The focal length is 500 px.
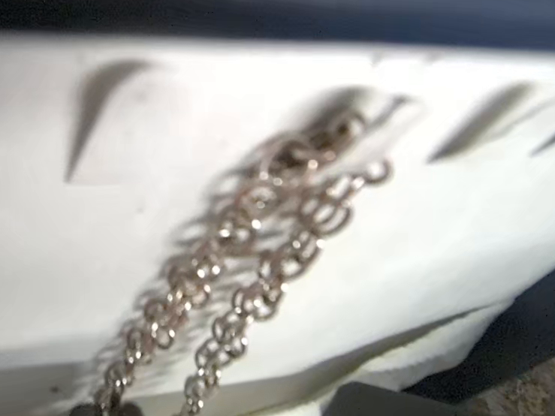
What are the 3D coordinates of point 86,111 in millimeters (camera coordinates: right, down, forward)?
(-18, -9, 46)

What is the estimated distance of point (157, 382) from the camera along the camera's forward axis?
4.47 inches

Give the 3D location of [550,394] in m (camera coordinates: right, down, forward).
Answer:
(0.148, 0.099, 0.381)

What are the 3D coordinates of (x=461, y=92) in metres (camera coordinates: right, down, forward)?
(0.020, -0.013, 0.067)

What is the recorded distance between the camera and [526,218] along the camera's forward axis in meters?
0.120

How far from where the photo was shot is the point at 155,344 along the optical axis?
3.77 inches

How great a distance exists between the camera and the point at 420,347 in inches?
6.97

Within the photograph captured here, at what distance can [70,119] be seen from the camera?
0.045 m

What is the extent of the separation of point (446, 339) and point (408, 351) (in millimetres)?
13

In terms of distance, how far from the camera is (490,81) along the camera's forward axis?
0.068 m

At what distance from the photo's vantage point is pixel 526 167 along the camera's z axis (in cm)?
9.0

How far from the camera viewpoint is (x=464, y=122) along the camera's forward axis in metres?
0.072

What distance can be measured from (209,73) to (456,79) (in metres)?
0.030

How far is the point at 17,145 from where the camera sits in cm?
4.5
